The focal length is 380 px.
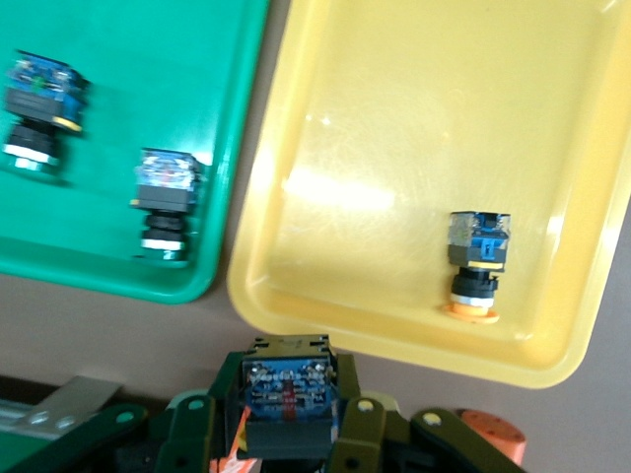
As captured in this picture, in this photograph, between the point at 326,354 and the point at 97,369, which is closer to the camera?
the point at 326,354

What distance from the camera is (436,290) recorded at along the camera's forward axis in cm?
29.6

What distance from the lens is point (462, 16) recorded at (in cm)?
28.5

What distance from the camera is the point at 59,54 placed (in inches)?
10.62

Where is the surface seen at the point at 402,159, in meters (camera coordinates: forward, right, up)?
(0.288, 0.064, 0.060)

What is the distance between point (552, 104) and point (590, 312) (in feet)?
0.524

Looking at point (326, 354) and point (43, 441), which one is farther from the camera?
point (43, 441)

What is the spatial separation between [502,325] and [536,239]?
7.3 centimetres

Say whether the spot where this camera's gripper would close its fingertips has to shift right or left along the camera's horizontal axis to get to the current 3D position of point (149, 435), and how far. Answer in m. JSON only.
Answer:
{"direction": "left", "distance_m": 0.038}

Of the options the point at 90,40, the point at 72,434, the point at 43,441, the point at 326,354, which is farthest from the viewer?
the point at 90,40

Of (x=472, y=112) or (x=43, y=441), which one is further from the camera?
(x=472, y=112)

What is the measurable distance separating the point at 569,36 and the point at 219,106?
0.272 meters

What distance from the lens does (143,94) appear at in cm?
27.4

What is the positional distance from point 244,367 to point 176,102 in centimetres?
21.4

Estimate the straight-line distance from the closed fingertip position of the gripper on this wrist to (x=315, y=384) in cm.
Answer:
3.1

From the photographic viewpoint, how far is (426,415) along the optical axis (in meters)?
0.109

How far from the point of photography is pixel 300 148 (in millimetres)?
282

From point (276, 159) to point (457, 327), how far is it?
190mm

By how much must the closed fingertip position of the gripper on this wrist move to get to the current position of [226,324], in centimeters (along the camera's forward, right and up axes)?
(12.3, -5.8, -0.5)

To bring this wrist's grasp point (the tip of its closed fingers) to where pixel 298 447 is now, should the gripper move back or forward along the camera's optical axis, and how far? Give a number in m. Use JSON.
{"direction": "back", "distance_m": 0.031}

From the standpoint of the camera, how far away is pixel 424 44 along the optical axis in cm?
28.4

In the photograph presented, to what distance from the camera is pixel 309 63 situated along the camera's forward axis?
0.882ft

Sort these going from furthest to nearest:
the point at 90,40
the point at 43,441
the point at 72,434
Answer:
the point at 90,40 > the point at 43,441 > the point at 72,434

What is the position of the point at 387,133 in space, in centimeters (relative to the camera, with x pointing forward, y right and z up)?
(28.6, 5.2, 7.9)

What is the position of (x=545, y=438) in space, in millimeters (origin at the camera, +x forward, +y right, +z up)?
(308, 186, -163)

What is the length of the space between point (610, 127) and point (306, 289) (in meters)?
0.257

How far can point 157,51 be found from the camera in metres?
0.273
